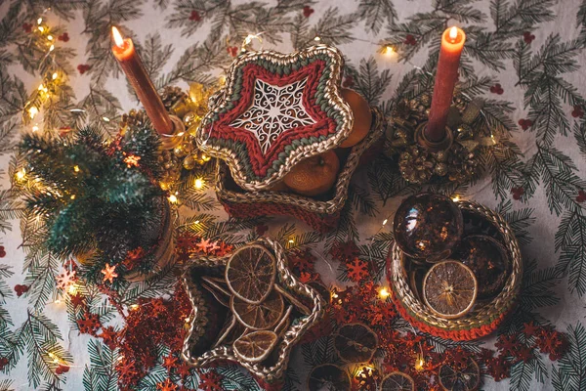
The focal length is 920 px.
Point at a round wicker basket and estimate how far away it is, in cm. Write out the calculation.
Location: (481, 311)
Edge pixels: (408, 321), (520, 252)
Size in pixels = √((520 − 408)² + (321 − 252)²) = 132 px
True size ≈ 13.4 cm
Distance from the camera = focal length × true size ÷ size in pixels = 920 × 13.4 ÷ 132 = 93.4 cm
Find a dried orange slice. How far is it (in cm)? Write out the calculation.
Location: (449, 289)
Edge pixels: (449, 259), (450, 318)
Size in pixels = √((450 − 449)² + (318 − 259)²) = 59 px
True size ≈ 5.9 cm
Distance from the camera = focal length × true size ÷ size in pixels = 920 × 5.9 ÷ 59 = 92.0 cm
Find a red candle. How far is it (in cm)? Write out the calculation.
Location: (444, 82)
Edge pixels: (434, 142), (455, 27)
Size in pixels = √((455 − 434)² + (142 − 27)²) = 117 px
True size ≈ 11.9 cm
Distance from the camera = focal length × true size ÷ size in pixels = 920 × 11.9 ÷ 117 = 93.6 cm
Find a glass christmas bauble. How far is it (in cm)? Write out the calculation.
Location: (428, 226)
Edge pixels: (395, 232), (462, 220)
Size in pixels = √((462 − 395)² + (232 − 220)²) = 68 px
True size ≈ 6.9 cm
Distance from the camera = focal length × true size ÷ size in pixels = 920 × 6.9 ÷ 68 = 93.4 cm
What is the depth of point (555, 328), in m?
0.968
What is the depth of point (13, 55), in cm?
118.2
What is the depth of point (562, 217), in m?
1.012
